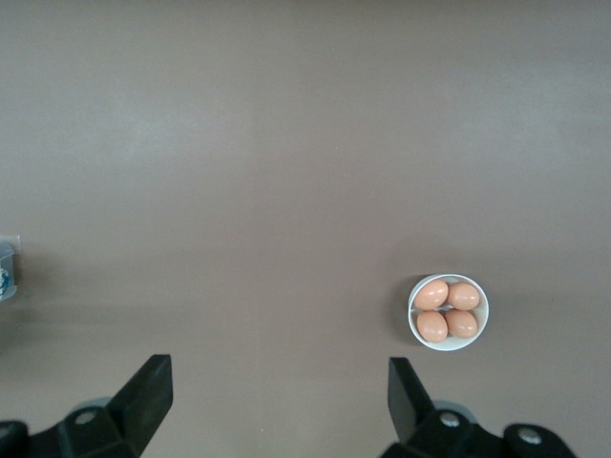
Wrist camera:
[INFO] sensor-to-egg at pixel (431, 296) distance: 540 mm.
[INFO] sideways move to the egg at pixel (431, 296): Right: 196 mm.
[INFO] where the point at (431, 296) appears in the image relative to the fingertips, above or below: Above.
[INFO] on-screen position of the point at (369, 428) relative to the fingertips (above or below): Below.
